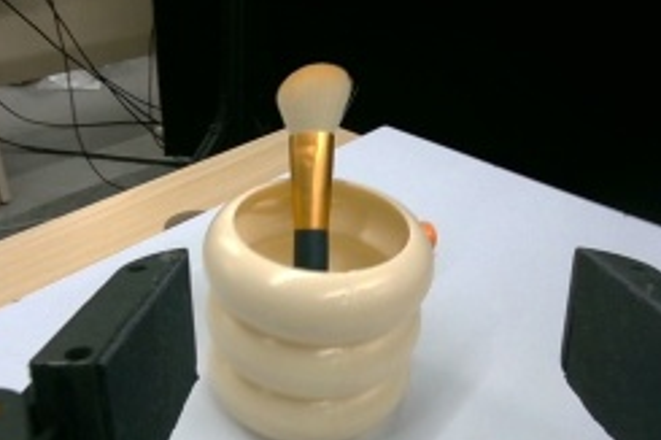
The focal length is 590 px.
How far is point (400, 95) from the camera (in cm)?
113.5
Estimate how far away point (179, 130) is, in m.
1.67
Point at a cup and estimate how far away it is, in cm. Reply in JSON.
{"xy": [311, 330], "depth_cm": 23.5}
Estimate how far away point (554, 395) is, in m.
0.33
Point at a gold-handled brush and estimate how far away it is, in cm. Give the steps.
Location: (311, 98)
Edges: (294, 247), (319, 63)
Size in pixels = sqrt((319 - 294)**2 + (247 - 63)**2) = 186 px
True size ~ 8.9 cm
Depth = focal length * true size / size in pixels = 590 * 8.9 / 186 = 28.2 cm
